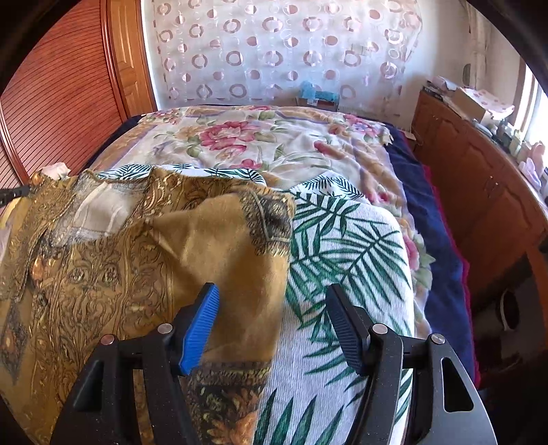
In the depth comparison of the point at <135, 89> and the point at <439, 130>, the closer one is the point at <439, 130>.
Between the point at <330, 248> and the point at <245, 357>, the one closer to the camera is the point at <245, 357>.
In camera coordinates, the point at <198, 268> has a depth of 0.12 m.
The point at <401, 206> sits 0.53 m from the camera.
